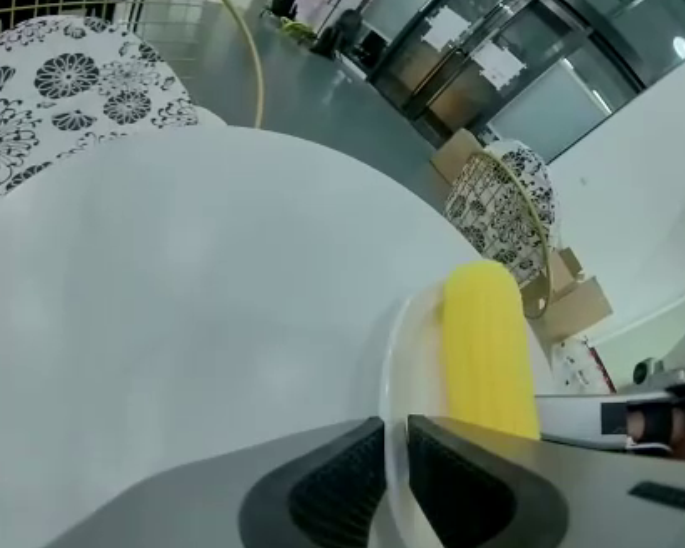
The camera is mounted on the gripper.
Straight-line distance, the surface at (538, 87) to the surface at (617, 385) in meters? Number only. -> 4.30
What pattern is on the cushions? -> Black floral print on white
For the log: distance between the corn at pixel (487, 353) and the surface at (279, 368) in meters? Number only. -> 0.11
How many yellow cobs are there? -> There is one yellow cob.
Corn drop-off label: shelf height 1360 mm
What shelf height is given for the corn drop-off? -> The shelf height given is 1360 mm.
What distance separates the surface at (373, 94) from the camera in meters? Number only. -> 2.92
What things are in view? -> Round white table, yellow corn, white dish, gripper, patterned cushions, cardboard boxes, glass doors
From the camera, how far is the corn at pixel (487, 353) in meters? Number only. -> 0.12
